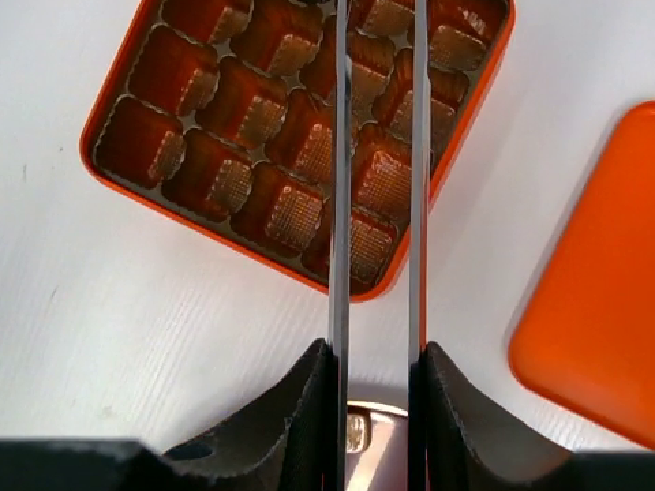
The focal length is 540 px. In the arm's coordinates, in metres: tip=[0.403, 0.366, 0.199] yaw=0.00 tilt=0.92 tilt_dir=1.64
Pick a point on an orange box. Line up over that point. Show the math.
Orange box: pixel (216, 93)
Spot straight below the gripper: (407, 332)
Gap right in the picture ≈ -0.107 m
Gap up in the picture ≈ 0.134 m
Picture right, in the arm's axes = (cos(yaw), sin(yaw)) = (cos(0.00), sin(0.00)) = (1.000, 0.000)
Picture up, in the arm's axes = (-sin(yaw), cos(yaw)) = (0.000, 1.000)
Move = gap right × picture right + gap up × picture up = -0.107 × (1.000, 0.000) + 0.134 × (0.000, 1.000) = (-0.107, 0.134) m
Goal = tip + move = (0.403, 0.366) + (-0.107, 0.134) = (0.296, 0.500) m
Distance to move = √((-0.107)² + 0.134²) = 0.171 m
Lined up before the move (within 0.02 m)? 0.171 ≥ 0.02, so no
